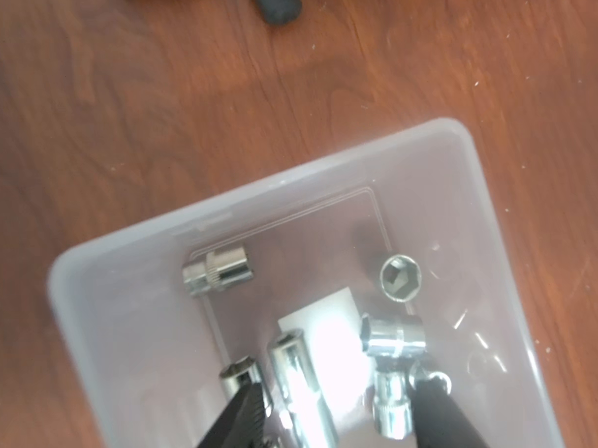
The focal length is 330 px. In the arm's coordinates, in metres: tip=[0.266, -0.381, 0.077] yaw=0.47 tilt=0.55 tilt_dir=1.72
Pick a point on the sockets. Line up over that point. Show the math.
Sockets: pixel (301, 387)
Spot straight below the gripper: (318, 326)
Offset right in the image ≈ -0.008 m
Offset up in the image ≈ -0.023 m
Image right, in the arm's axes = (cos(yaw), sin(yaw)) = (cos(0.47), sin(0.47)) = (0.892, 0.453)
Image up, in the arm's axes = (-sin(yaw), cos(yaw)) = (-0.453, 0.892)
Move = offset right × image right + offset up × image up = -0.008 × (0.892, 0.453) + (-0.023) × (-0.453, 0.892) = (0.003, -0.024) m
Target = tip + move = (0.266, -0.381) + (0.003, -0.024) = (0.269, -0.405) m
Length of the move = √(0.003² + (-0.024)²) = 0.024 m
Lined up before the move (within 0.02 m)? 0.024 ≥ 0.02, so no
